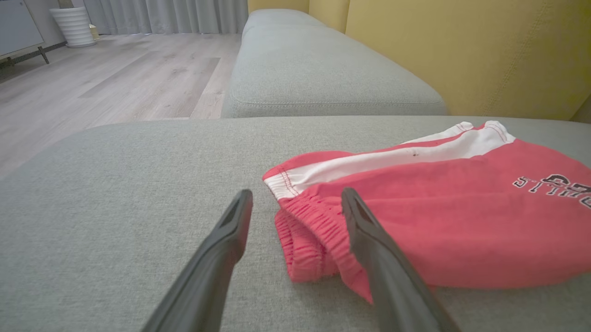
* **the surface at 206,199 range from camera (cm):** 19.8
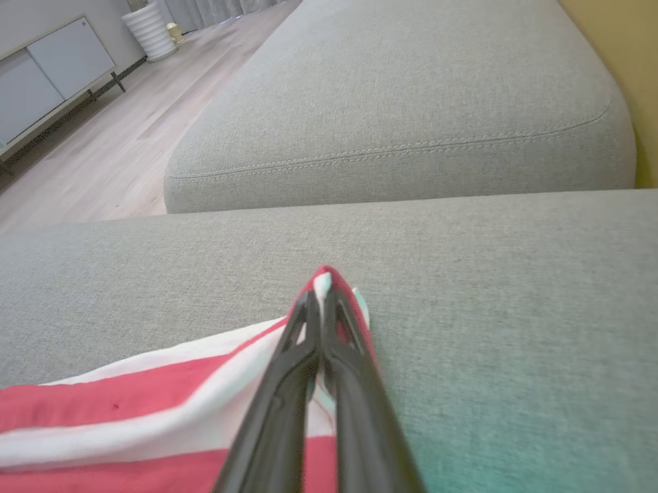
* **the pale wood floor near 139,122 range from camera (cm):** 182.6
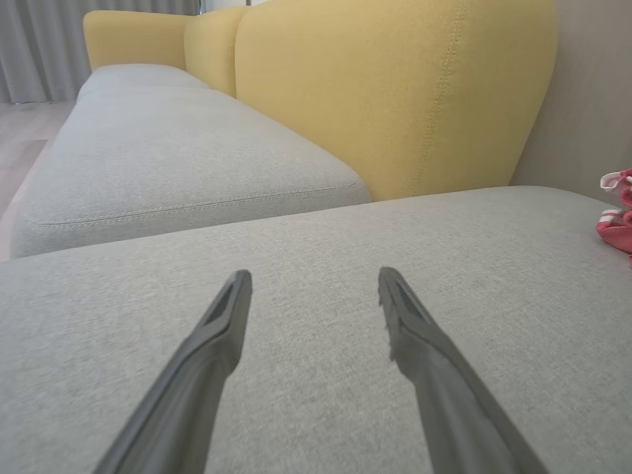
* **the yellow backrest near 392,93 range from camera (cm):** 57.8
